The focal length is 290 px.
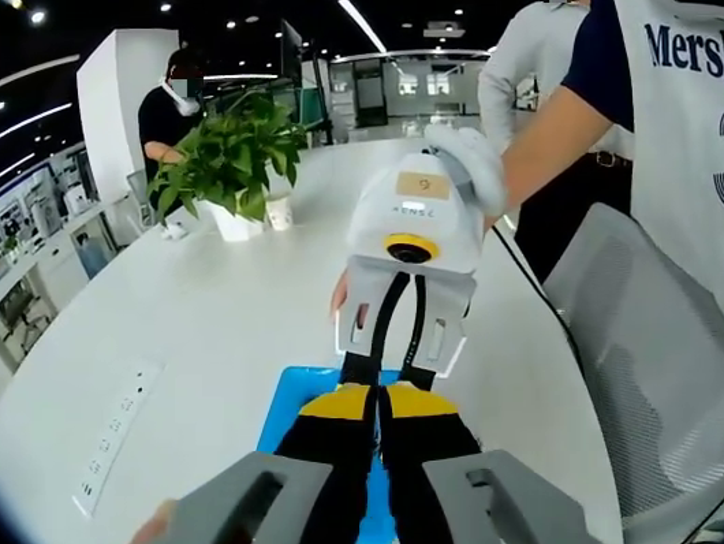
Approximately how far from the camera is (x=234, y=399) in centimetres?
30.4

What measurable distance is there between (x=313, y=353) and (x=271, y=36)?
5.30m

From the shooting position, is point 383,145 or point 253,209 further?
point 383,145

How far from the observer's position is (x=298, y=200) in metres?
0.86

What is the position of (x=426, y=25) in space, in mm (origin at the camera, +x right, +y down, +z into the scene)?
(1137, -4475, 3722)

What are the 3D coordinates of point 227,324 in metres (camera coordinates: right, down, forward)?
(-0.215, 0.086, 0.421)

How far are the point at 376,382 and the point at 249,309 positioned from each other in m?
0.34

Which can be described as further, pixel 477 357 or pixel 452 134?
pixel 477 357

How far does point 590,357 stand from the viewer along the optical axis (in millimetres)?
276

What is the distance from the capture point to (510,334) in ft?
1.10

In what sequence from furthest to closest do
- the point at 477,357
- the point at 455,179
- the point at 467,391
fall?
1. the point at 477,357
2. the point at 467,391
3. the point at 455,179

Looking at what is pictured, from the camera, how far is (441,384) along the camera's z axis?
29.6 cm

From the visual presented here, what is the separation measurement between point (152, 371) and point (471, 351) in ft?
1.52

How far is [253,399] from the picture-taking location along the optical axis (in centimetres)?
30.4

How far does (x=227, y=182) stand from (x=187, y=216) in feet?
1.82

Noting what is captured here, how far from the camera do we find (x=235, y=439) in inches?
10.18

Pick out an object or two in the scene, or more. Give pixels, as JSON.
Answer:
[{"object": "numbered jersey", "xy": [700, 131]}, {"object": "grey chair", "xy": [656, 376]}]

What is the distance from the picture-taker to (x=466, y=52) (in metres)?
4.38
